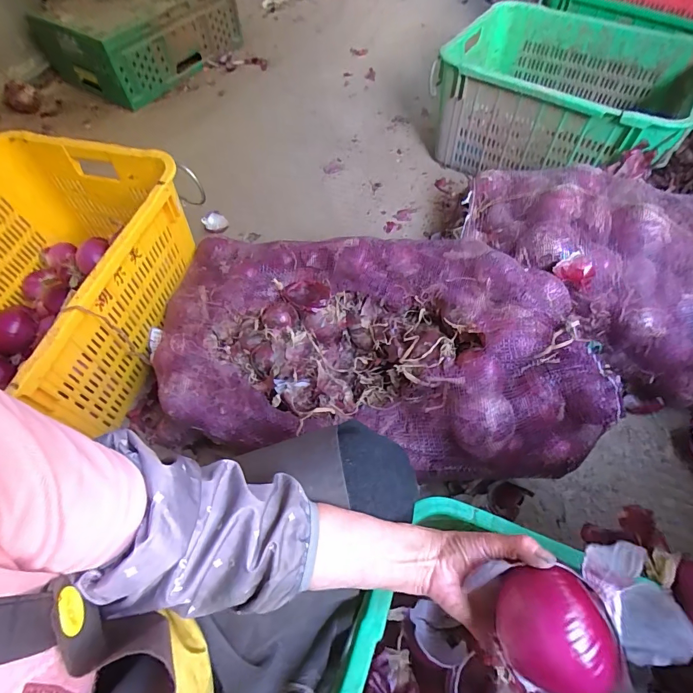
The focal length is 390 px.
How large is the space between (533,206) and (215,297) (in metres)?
0.703

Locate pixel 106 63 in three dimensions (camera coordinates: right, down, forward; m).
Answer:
(-0.794, -0.939, 1.300)

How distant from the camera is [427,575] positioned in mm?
349

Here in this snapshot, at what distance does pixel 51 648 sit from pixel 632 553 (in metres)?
0.418

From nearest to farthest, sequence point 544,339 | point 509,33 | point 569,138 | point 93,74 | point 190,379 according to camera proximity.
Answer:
point 544,339 → point 190,379 → point 569,138 → point 509,33 → point 93,74

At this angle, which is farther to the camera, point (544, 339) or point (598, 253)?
point (598, 253)

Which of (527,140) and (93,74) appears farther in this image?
(93,74)

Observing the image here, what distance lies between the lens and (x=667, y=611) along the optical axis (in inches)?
12.66

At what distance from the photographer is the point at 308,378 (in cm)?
75.4

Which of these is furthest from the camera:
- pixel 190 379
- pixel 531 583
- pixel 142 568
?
pixel 190 379

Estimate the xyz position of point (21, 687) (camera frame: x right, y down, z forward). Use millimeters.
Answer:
(-148, 155, 178)

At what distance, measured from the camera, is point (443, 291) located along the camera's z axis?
2.430 feet

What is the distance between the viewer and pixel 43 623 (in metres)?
0.192

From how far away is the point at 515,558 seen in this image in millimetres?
320

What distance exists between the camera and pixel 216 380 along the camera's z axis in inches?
30.19

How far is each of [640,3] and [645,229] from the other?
31.06 inches

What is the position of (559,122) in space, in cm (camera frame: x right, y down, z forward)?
(49.3, -51.8, 90.7)

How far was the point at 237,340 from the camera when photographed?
806 millimetres

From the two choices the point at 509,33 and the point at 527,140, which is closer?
the point at 527,140

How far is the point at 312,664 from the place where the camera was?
464 mm

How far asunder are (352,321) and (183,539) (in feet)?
2.094

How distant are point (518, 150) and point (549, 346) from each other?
0.675m

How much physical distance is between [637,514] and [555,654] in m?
0.326
